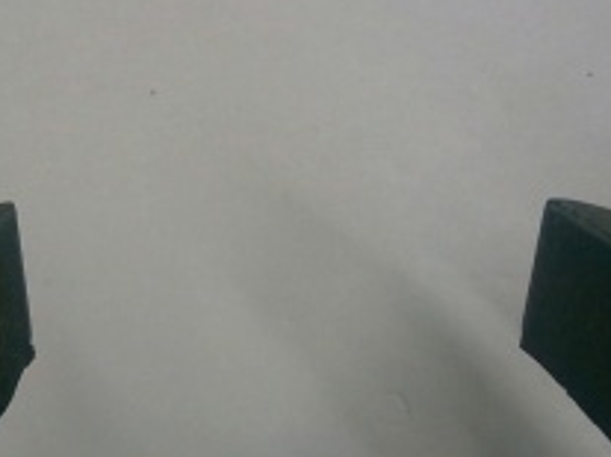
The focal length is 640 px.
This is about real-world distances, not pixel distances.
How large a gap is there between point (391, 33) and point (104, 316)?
10.4 centimetres

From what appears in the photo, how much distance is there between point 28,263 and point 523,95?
0.132 m

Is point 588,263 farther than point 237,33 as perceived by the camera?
No

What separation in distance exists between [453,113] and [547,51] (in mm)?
27

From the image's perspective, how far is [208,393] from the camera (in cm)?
14.1

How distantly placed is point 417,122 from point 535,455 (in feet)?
0.258

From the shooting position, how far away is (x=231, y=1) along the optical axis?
0.190 meters

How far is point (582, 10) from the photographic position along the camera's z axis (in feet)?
0.539

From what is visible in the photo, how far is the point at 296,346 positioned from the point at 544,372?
5.0 cm

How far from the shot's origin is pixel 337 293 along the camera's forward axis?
0.477 ft

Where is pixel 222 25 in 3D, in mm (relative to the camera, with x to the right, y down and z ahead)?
(-24, -59, 187)

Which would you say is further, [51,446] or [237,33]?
[237,33]

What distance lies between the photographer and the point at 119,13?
0.198 m

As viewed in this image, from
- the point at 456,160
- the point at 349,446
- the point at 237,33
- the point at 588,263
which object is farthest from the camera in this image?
the point at 237,33

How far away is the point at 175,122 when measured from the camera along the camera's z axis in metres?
0.175

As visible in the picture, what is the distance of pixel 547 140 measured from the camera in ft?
0.497

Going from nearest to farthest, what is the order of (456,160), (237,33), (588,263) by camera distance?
(588,263)
(456,160)
(237,33)

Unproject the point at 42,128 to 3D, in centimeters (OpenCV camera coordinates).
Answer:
(-7.8, -3.0, 18.5)

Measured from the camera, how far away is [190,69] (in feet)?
0.598

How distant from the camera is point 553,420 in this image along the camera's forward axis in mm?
127

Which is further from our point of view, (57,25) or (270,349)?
(57,25)

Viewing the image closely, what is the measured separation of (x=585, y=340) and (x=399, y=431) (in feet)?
0.170

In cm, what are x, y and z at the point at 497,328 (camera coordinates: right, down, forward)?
(3.9, 2.1, 13.6)
